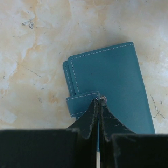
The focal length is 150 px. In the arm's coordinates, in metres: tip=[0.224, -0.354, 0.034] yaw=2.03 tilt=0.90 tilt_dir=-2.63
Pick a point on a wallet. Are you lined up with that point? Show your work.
Wallet: pixel (112, 75)
Where the gripper would land if it went straight down: (100, 101)
Offset right in the image: about 0.014 m
Offset up in the image: about 0.029 m
Image right, in the arm's axes = (cos(yaw), sin(yaw)) = (cos(2.03), sin(2.03)) = (-0.443, 0.896)
Image up, in the arm's axes = (-sin(yaw), cos(yaw)) = (-0.896, -0.443)
Move = offset right * image right + offset up * image up = 0.014 * (-0.443, 0.896) + 0.029 * (-0.896, -0.443) = (-0.032, 0.000) m
New position = tip + move = (0.224, -0.354) + (-0.032, 0.000) = (0.192, -0.354) m
Distance to move = sqrt((-0.032)^2 + 0.000^2) = 0.032 m
Lined up (within 0.02 m)? 0.032 >= 0.02, so no
